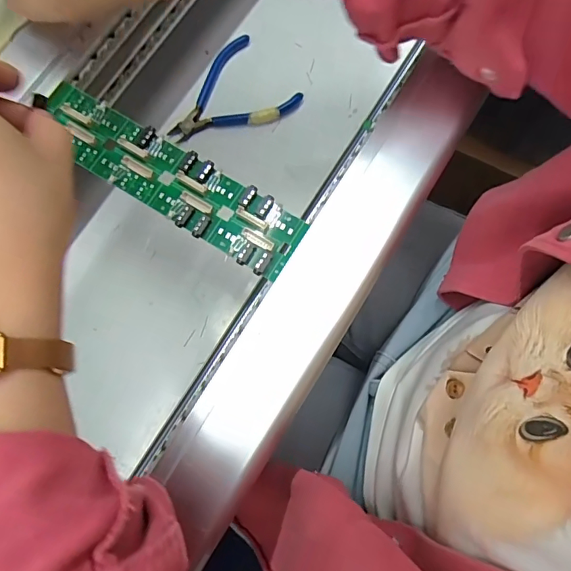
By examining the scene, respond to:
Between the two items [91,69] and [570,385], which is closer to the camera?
[570,385]

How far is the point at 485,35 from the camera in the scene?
236 mm

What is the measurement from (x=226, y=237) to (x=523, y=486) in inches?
7.61

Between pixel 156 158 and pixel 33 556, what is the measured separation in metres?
0.221

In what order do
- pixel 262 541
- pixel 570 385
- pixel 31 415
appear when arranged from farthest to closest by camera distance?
1. pixel 262 541
2. pixel 570 385
3. pixel 31 415

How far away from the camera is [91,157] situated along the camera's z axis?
0.289 meters

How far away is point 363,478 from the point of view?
0.368m

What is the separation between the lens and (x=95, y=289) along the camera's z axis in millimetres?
365

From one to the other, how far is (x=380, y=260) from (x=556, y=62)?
13.3 cm

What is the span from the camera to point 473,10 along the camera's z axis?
227 mm

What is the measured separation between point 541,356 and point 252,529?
302 mm

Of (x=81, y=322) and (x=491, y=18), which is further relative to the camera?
(x=81, y=322)

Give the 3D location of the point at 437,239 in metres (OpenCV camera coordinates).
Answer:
(0.151, -0.045, 0.466)

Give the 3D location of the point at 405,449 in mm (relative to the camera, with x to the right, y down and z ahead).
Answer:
(77, 106, 302)

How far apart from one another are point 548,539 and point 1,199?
234 mm

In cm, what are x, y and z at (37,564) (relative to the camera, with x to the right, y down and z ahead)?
(-6.9, 7.8, 13.1)

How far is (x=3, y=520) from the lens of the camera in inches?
5.24

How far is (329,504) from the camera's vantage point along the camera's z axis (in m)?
0.265

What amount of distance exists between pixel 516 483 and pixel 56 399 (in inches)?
7.21

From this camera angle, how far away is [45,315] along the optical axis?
0.526 ft

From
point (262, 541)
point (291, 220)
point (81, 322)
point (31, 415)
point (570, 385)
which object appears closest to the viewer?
point (31, 415)

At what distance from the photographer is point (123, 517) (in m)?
0.153
